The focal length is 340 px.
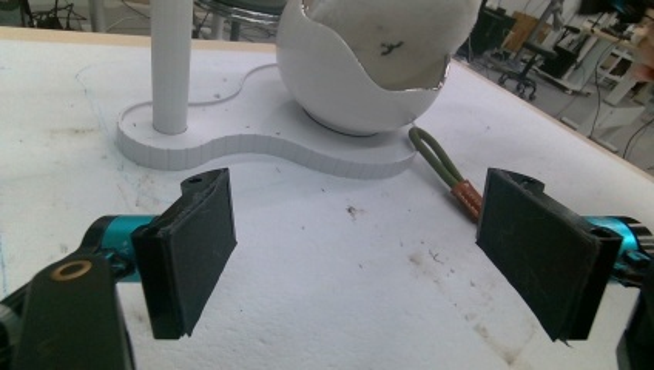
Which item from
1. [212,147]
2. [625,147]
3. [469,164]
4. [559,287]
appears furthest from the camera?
[625,147]

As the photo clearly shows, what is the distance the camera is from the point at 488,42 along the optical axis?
3.662 metres

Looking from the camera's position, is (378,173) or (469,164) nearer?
(378,173)

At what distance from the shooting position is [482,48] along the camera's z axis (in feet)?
12.050

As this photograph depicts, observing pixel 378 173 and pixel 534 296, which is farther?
pixel 378 173

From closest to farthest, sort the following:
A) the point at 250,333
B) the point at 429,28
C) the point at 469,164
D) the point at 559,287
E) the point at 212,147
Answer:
the point at 559,287 → the point at 250,333 → the point at 212,147 → the point at 429,28 → the point at 469,164

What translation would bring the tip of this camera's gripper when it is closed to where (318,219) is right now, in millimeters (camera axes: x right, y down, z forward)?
(-15, 14, 97)

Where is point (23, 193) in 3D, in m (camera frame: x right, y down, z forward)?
(-0.148, 0.004, 0.162)

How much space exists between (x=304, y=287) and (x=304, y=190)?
7.5 cm

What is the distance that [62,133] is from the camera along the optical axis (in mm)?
200

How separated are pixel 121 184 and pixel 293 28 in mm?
145

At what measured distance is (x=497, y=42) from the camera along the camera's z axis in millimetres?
3706

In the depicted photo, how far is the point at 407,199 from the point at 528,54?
4178mm

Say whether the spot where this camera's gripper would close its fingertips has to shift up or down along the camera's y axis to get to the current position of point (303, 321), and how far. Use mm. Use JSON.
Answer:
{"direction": "down", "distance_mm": 57}

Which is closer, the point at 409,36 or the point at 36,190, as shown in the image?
the point at 36,190

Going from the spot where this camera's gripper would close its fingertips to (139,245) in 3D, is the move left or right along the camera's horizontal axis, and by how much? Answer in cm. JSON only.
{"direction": "left", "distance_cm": 4.8}

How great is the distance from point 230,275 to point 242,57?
275 millimetres

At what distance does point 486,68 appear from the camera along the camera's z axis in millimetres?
3545

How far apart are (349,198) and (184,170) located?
0.110 meters

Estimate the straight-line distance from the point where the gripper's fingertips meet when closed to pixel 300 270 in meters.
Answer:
0.079

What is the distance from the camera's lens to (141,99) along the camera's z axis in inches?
9.82

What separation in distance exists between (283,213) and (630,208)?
1.332 feet

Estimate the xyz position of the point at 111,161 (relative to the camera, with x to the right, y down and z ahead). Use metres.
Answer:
(-0.126, -0.014, 0.195)

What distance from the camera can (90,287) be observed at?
0.057 metres

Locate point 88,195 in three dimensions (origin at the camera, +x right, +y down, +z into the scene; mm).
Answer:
(-124, 5, 173)

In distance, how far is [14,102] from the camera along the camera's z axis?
20.7 centimetres

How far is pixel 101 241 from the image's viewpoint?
2.93 inches
